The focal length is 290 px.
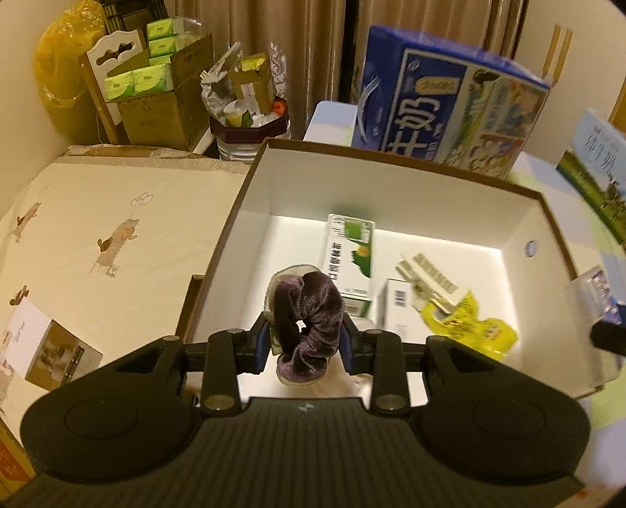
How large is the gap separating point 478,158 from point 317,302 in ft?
1.30

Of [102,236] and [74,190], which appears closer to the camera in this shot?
[102,236]

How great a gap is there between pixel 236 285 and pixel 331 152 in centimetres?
16.3

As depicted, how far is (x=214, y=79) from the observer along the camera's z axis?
0.85 metres

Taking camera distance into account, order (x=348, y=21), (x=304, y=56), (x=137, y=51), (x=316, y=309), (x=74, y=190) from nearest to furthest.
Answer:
1. (x=316, y=309)
2. (x=74, y=190)
3. (x=137, y=51)
4. (x=348, y=21)
5. (x=304, y=56)

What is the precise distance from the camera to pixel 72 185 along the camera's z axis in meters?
0.84

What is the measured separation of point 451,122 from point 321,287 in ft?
1.05

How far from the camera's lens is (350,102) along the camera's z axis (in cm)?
142.5

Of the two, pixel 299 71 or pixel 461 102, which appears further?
pixel 299 71

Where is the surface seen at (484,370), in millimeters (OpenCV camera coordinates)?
(54, 37, 70)

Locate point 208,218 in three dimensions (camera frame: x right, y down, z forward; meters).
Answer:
(-0.265, -0.079, 0.759)

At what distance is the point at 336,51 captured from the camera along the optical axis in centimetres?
118.2

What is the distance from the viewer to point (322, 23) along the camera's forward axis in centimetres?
109.4

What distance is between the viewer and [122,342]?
0.52m

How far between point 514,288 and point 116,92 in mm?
1167

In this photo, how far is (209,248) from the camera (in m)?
0.70

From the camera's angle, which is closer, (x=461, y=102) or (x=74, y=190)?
(x=461, y=102)

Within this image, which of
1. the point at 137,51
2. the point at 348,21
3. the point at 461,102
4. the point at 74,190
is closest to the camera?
the point at 461,102

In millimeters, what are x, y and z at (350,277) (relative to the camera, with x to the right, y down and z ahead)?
(43, 29, 278)

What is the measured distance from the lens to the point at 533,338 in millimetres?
252

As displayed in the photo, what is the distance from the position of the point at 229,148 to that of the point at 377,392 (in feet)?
3.56

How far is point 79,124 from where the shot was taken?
0.93 metres

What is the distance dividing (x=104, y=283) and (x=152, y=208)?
0.27 metres
